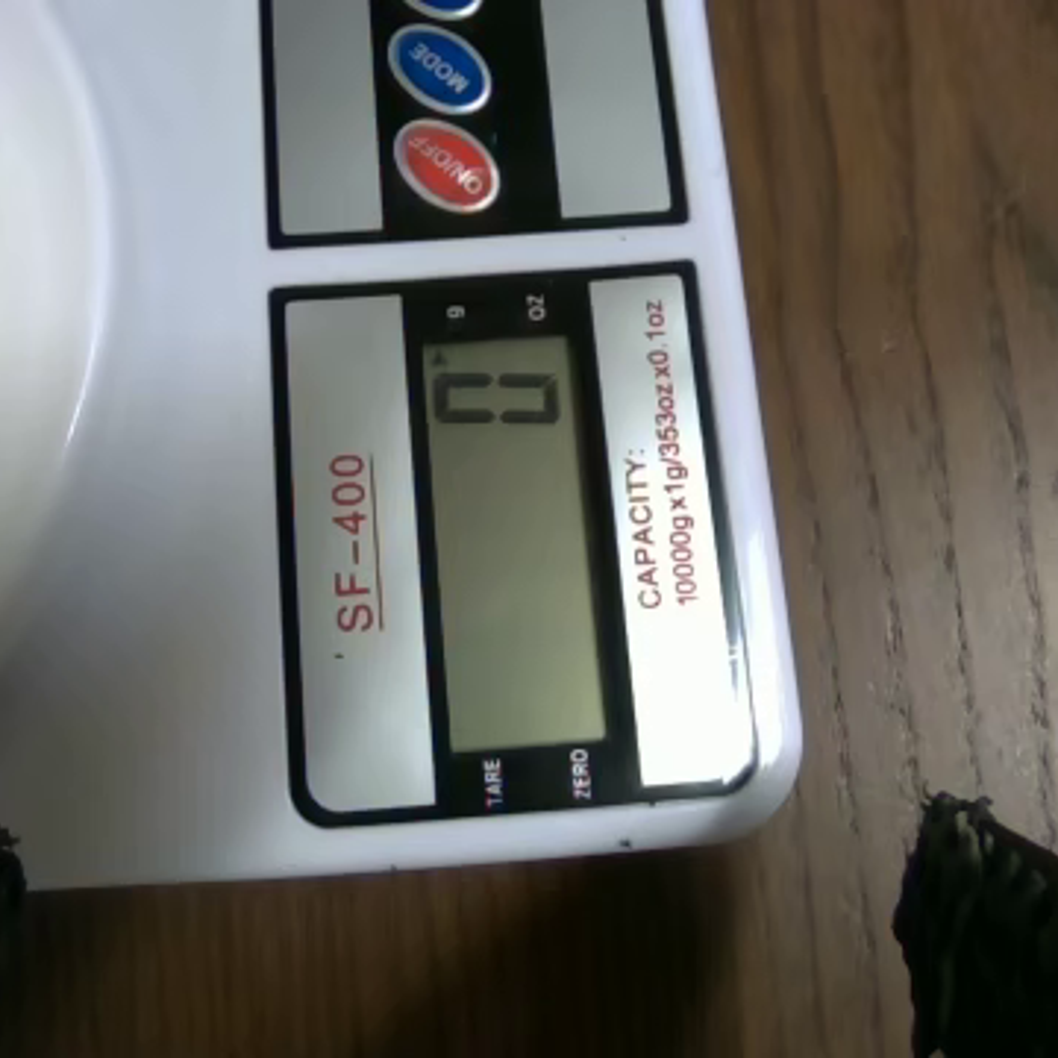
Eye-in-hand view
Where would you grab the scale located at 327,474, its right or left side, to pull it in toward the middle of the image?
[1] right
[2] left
1
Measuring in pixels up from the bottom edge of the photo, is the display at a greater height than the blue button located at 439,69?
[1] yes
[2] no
2
